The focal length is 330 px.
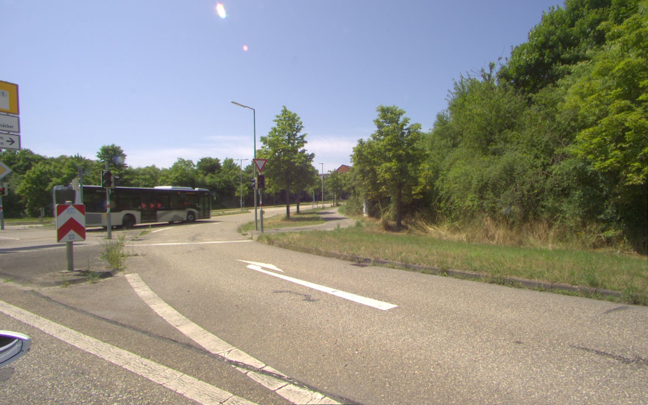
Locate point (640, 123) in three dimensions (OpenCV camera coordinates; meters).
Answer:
(8.00, -2.07, 8.39)

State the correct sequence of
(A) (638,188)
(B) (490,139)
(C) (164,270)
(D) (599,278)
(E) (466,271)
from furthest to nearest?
(B) (490,139) → (A) (638,188) → (C) (164,270) → (E) (466,271) → (D) (599,278)

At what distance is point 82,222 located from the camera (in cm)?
712

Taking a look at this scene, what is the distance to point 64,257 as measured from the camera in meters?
9.12

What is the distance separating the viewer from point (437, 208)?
1650 centimetres

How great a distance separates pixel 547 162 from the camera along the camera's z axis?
42.2ft

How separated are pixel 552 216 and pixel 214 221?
26.1 m

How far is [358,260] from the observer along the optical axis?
30.0ft

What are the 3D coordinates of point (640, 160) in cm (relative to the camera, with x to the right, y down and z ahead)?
(836, -122, 876)

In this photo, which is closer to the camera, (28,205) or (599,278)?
(599,278)

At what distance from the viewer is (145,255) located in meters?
10.2

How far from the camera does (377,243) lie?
11657 millimetres

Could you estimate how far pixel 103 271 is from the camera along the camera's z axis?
7064mm

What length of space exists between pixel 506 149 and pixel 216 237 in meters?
14.4

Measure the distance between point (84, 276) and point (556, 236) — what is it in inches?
551

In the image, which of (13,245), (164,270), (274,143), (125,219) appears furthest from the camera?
(274,143)

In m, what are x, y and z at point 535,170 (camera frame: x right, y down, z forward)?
(7.84, -1.37, 12.32)

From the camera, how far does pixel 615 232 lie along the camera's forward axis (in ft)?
34.1

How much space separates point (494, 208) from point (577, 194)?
2.93 m

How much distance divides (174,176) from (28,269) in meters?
61.7

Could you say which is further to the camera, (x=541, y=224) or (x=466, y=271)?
(x=541, y=224)

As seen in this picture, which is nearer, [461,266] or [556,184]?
[461,266]

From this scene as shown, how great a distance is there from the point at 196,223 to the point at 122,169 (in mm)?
34245
